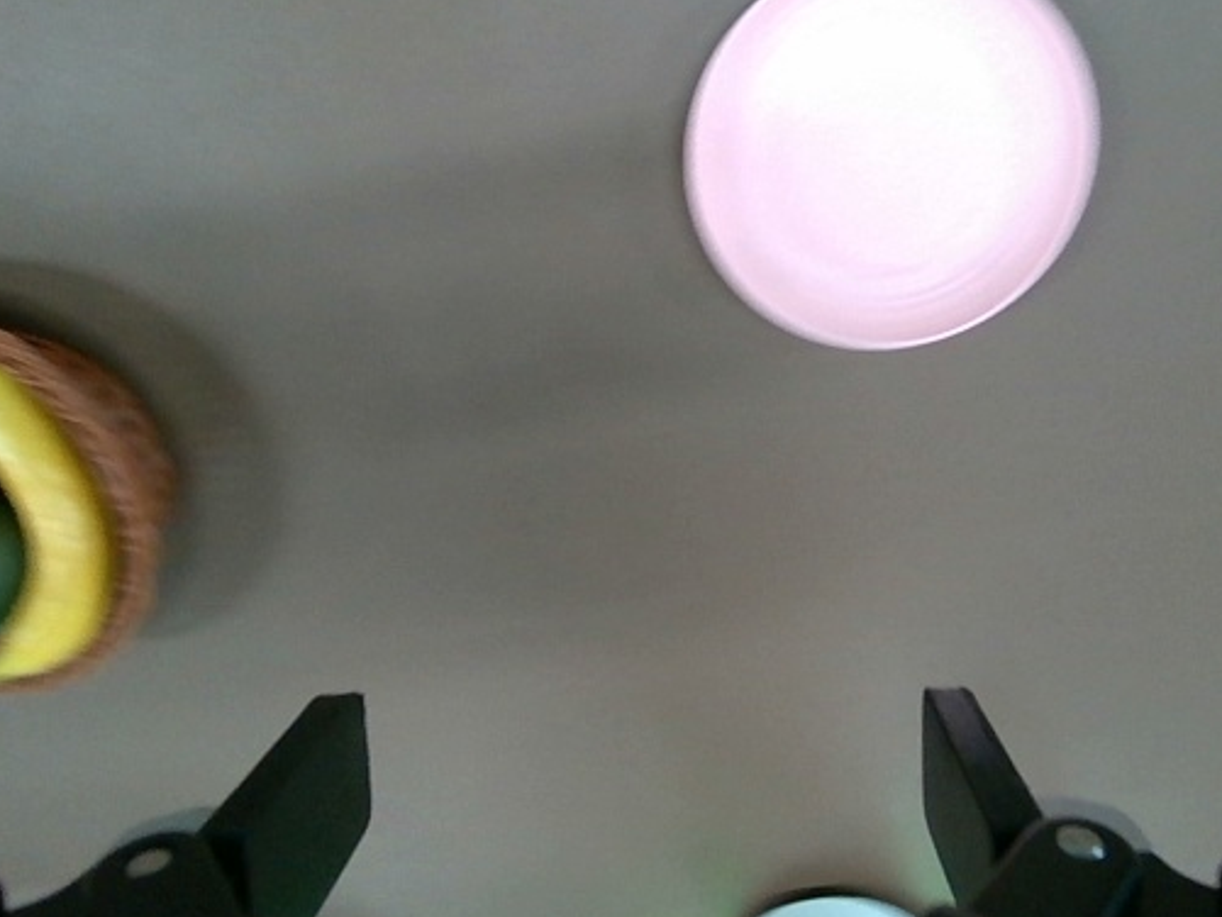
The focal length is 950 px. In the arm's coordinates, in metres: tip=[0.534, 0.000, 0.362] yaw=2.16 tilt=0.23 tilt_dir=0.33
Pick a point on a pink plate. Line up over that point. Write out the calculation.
Pink plate: at (893, 128)
Going straight down, the gripper lands at: (719, 261)
Offset right in the image ≈ 0.088 m
Offset up in the image ≈ 0.065 m
Image right, in the arm's axes = (cos(yaw), sin(yaw)) = (cos(2.16), sin(2.16)) = (-0.556, 0.831)
Image up, in the arm's axes = (-sin(yaw), cos(yaw)) = (-0.831, -0.556)
Move = offset right * image right + offset up * image up = 0.088 * (-0.556, 0.831) + 0.065 * (-0.831, -0.556) = (-0.103, 0.037) m
New position = tip + move = (0.534, 0.000) + (-0.103, 0.037) = (0.431, 0.037) m
Length of the move = sqrt((-0.103)^2 + 0.037^2) = 0.109 m
Lined up to begin with (within 0.02 m)? 0.109 >= 0.02, so no
